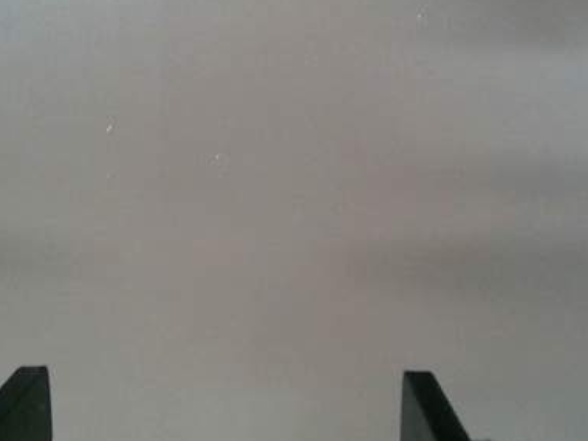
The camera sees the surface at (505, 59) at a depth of 0.51m.
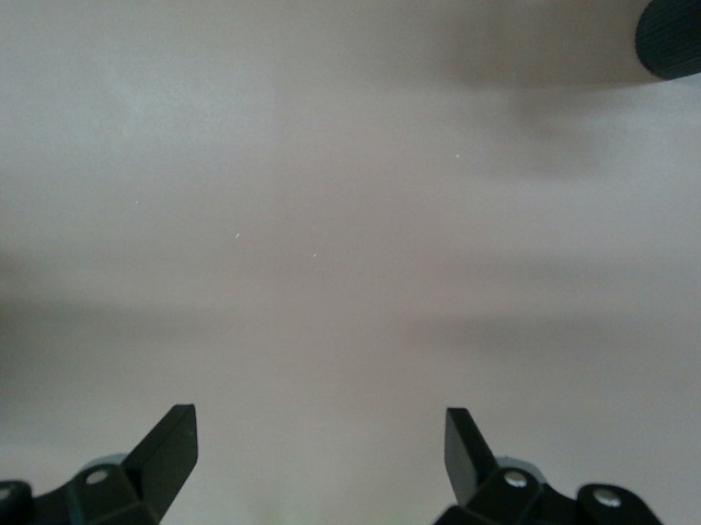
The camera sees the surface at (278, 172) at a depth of 0.51m.
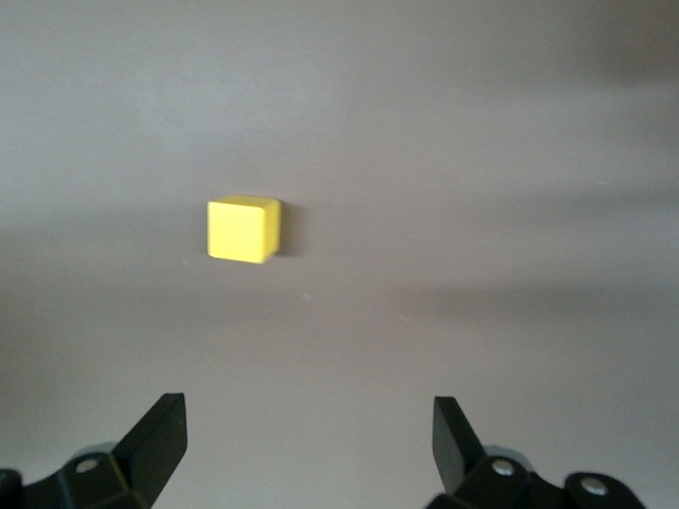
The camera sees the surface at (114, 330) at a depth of 0.47m.
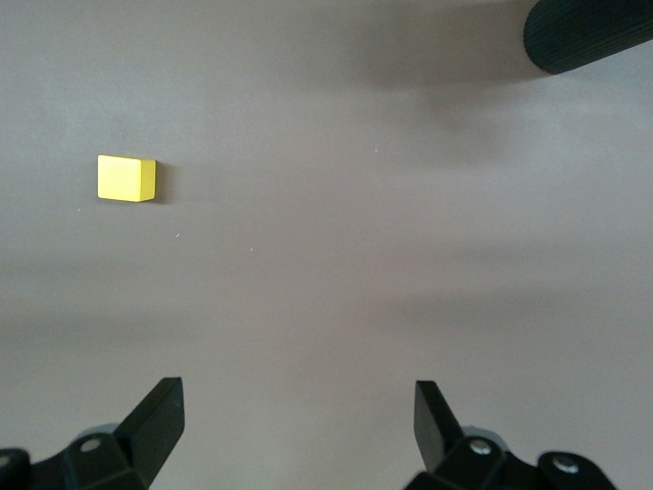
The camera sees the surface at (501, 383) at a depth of 0.59m.
